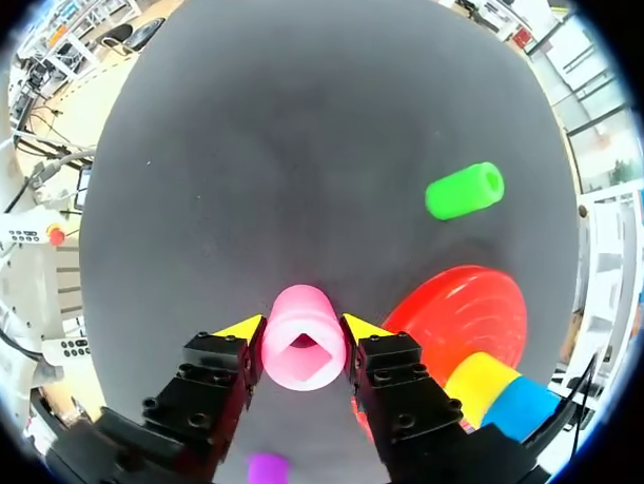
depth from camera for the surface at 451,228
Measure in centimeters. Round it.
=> 14 cm
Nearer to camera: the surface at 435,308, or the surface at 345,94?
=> the surface at 435,308
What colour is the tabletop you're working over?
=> Dark grey
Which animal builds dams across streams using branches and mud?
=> Beavers build dams out of branches and mud.
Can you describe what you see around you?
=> I'm looking down at a dark table with some brightly coloured cylinders and a round red dish on it, and my gripper is around one of the cylinders. Around the table there's a bright room with equipment, cables and a chair, and large windows on one side.
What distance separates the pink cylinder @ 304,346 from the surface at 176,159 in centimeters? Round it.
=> 15 cm
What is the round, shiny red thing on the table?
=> It looks like a red plate or shallow dish.
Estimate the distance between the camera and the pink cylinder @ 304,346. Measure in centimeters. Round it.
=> 9 cm
